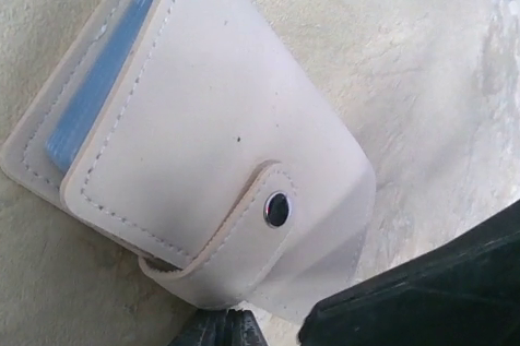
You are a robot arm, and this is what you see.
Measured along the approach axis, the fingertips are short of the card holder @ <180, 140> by 0.7cm.
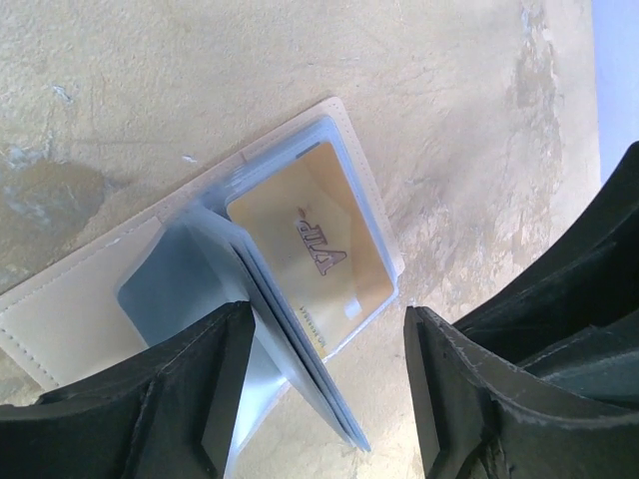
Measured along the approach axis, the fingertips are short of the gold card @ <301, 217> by 4.8cm.
